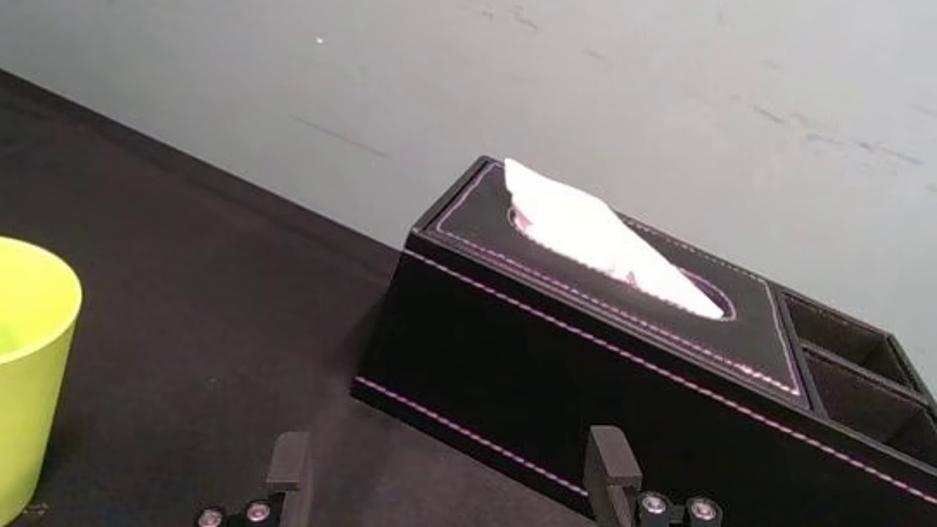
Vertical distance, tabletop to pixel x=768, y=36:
193 millimetres
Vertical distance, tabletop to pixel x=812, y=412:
96 millimetres
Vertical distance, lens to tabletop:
224 millimetres
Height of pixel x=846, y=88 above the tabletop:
178 millimetres
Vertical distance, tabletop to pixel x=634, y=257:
104 millimetres
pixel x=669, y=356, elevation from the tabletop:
94 millimetres
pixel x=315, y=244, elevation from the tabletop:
0 millimetres
